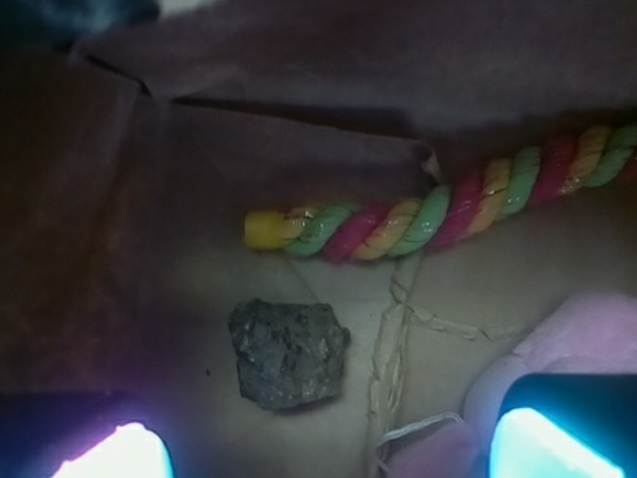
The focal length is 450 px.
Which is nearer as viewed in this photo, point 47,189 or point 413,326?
point 47,189

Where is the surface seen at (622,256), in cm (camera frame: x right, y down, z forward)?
(10.1, 0.6, 14.6)

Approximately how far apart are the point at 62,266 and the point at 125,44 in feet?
0.216

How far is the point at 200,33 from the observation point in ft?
0.368

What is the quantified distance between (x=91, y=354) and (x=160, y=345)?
0.91 inches

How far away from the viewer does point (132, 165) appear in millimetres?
145

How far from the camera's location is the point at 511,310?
148 millimetres

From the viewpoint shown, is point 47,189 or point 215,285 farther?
point 215,285

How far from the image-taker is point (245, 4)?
0.343 feet

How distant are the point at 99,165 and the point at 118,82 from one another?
0.078 feet

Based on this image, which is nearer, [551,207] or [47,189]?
[47,189]

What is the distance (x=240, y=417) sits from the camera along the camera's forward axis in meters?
0.148

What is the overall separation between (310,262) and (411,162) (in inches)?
1.81

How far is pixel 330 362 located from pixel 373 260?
0.037m

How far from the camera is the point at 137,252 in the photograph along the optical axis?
154mm

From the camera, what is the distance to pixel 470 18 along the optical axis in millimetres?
114

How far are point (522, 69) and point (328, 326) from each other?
0.093 meters

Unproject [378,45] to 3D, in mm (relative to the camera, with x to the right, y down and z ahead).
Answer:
(17, -54, 127)

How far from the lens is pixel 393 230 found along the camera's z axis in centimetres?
13.4

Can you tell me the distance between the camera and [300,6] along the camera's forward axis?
10.8 cm

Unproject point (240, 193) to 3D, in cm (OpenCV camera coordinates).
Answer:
(-2.7, -1.5, 15.5)
